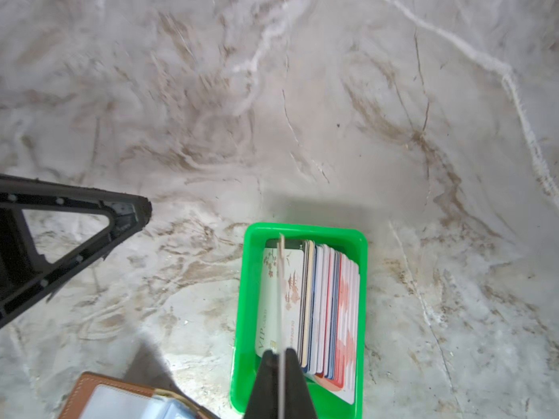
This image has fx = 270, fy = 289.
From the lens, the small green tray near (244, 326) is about 8.3 in away.
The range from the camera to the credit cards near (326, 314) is 7.8 in.
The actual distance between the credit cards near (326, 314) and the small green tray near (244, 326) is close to 2.6 in.
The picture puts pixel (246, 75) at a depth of 11.0 in.
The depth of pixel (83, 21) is 12.3 in.
